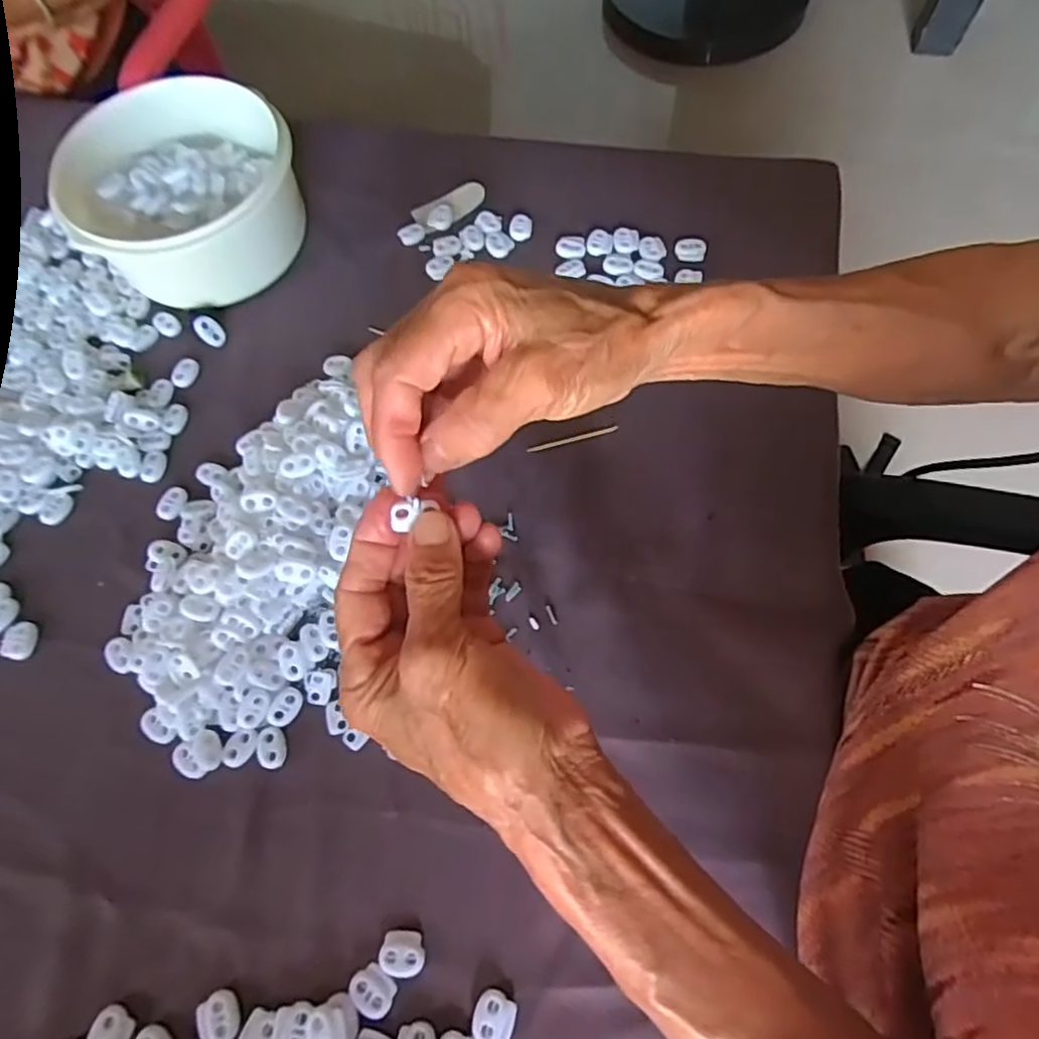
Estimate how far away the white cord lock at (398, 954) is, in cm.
32.7
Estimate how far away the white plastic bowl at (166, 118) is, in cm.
48.1
